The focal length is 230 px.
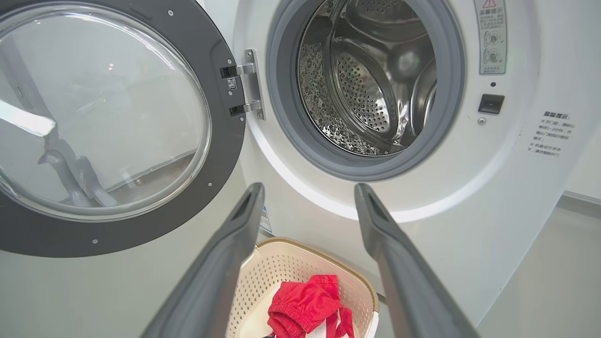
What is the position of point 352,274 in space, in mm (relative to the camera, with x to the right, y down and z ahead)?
(100, 197, 430)

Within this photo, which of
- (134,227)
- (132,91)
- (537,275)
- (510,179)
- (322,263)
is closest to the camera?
(510,179)

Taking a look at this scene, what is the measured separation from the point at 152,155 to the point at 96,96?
10.2 centimetres

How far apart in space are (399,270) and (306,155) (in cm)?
39.6

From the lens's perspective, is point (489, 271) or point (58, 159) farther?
point (489, 271)

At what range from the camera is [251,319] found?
0.486m

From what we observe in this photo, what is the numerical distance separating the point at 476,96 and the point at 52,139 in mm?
498

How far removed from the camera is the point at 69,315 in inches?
20.81

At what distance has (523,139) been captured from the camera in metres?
0.232

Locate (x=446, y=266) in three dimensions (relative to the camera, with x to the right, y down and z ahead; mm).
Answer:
(233, 154, 360)

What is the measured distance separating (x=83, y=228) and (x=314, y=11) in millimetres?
497

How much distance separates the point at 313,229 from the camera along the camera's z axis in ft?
1.726

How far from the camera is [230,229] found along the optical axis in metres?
0.078

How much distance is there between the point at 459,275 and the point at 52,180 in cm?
58.7

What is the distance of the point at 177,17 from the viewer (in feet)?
1.060

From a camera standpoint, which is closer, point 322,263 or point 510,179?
point 510,179

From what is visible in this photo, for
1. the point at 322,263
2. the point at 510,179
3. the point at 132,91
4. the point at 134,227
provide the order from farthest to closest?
the point at 322,263
the point at 134,227
the point at 132,91
the point at 510,179

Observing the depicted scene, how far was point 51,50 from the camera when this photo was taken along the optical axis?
24.1 cm

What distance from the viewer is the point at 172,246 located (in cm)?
69.6

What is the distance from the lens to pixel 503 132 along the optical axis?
0.253 m

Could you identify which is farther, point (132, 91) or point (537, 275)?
point (537, 275)

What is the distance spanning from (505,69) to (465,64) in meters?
0.038

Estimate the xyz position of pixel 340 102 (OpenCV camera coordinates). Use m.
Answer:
(0.128, -0.211, 0.725)
